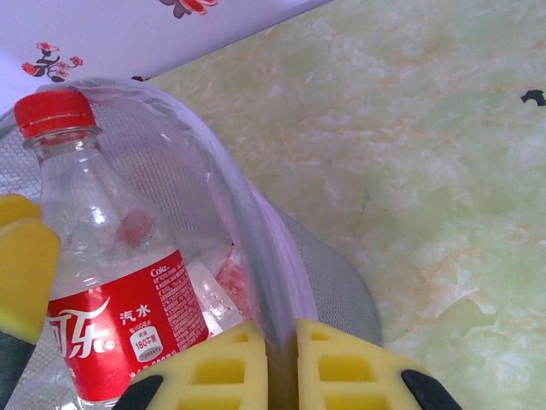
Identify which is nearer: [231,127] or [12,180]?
[12,180]

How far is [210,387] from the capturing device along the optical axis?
6.0 cm

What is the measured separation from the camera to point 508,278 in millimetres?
291

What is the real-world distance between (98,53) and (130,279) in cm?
57.5

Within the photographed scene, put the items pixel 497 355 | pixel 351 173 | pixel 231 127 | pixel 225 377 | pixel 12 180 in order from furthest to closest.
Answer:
pixel 231 127 > pixel 351 173 > pixel 497 355 > pixel 12 180 > pixel 225 377

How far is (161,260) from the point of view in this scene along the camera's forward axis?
13.9 cm

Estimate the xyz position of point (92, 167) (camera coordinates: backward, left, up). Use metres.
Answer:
(-0.142, 0.079, 0.016)

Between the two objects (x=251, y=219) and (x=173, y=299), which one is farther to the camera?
(x=173, y=299)

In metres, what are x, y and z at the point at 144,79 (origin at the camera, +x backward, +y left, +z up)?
(-0.619, 0.245, 0.237)

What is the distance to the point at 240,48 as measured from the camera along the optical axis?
20.34 inches

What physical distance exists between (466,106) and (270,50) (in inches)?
11.07

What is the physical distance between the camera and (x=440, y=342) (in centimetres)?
30.0

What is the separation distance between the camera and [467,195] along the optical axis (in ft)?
1.06

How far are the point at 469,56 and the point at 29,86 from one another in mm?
742

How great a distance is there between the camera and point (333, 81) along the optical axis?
16.72 inches

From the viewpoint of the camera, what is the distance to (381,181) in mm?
364

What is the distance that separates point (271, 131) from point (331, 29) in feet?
0.53

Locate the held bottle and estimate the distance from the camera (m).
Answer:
(111, 290), 0.127 m
